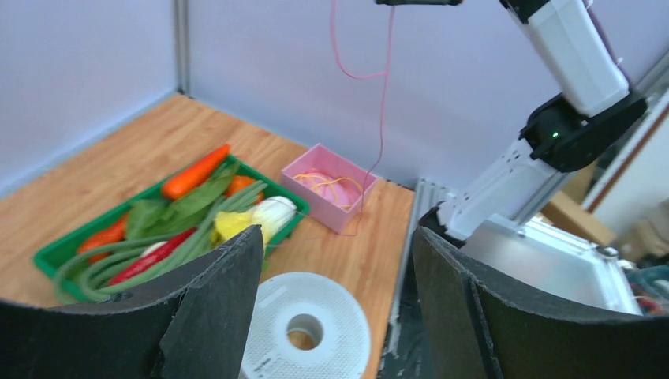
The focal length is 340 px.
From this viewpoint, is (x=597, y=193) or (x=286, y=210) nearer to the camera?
(x=286, y=210)

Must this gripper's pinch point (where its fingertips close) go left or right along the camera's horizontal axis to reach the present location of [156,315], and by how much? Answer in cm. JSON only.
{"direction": "left", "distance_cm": 3.3}

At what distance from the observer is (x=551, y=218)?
2123mm

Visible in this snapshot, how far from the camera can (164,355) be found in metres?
0.07

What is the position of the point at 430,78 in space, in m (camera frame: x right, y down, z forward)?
(0.208, -0.265, 0.790)

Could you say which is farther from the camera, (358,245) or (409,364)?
(358,245)

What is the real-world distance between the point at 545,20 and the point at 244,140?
0.70 metres

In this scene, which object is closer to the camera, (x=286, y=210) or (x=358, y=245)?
(x=286, y=210)

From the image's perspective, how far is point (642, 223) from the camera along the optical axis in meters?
1.97

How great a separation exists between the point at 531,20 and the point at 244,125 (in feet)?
2.39

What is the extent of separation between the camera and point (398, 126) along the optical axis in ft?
2.91

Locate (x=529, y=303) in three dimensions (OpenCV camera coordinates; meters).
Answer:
(0.040, 0.024, 0.072)

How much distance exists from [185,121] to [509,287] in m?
0.92

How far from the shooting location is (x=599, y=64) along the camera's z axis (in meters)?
0.39

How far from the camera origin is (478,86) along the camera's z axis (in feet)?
2.53

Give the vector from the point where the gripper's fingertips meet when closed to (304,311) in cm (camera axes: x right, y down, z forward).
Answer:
(-5.3, 16.4, 37.0)

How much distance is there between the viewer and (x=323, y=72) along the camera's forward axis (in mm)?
853

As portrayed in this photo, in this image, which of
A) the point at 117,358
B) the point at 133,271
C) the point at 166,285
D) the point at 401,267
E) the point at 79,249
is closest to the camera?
the point at 117,358

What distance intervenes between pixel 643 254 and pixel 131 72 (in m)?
2.52

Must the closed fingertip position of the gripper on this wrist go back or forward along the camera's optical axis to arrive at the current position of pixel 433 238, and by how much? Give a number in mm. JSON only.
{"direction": "back", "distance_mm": 22}

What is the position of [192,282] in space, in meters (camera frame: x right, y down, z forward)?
(-0.037, 0.022, 0.084)

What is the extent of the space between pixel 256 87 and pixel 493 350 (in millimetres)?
957

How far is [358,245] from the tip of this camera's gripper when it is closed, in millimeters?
589

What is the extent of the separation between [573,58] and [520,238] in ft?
2.00

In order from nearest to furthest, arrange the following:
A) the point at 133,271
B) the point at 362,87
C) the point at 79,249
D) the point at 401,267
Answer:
the point at 133,271
the point at 79,249
the point at 401,267
the point at 362,87

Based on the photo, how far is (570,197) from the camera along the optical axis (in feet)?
7.33

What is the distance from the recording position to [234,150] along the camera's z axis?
0.84m
